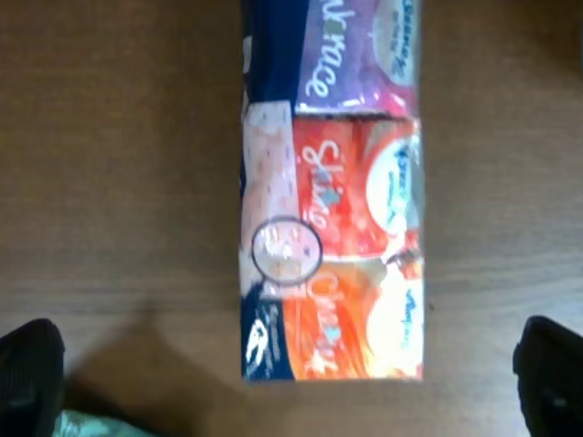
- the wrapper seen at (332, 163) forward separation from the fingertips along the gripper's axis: 0.080 metres
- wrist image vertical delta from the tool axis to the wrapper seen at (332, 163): 0.005 metres up
